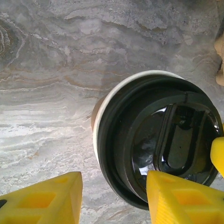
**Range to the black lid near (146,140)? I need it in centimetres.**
That's 10.4 centimetres.

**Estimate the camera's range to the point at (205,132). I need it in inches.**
Looks like 4.4 inches.

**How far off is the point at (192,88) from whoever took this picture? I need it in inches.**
4.6 inches from the camera.

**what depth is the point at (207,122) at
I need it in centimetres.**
11.0 centimetres or so.

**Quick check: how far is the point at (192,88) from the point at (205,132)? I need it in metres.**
About 0.029 metres apart.

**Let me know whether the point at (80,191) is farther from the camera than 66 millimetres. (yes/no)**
Yes.

